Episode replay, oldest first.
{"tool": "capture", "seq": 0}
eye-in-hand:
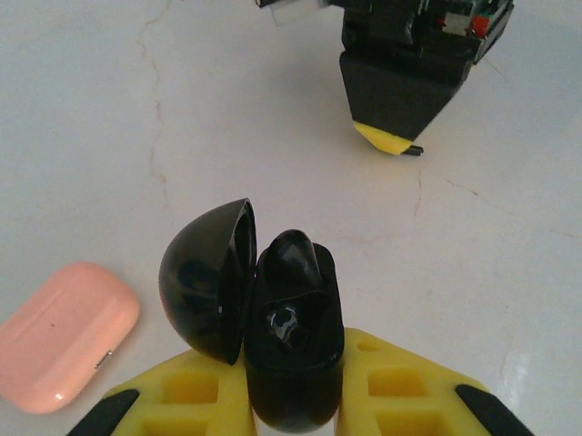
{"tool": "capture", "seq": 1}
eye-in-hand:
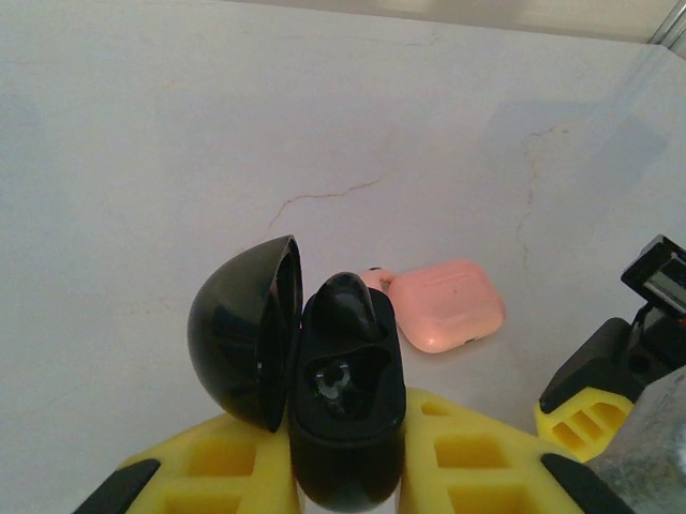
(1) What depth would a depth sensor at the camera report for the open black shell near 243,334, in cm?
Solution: approx. 7 centimetres
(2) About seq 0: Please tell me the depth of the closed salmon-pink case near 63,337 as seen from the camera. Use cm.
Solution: approx. 14 centimetres
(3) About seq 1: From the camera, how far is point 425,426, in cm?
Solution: approx. 7 centimetres
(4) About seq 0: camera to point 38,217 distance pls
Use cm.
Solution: approx. 19 centimetres
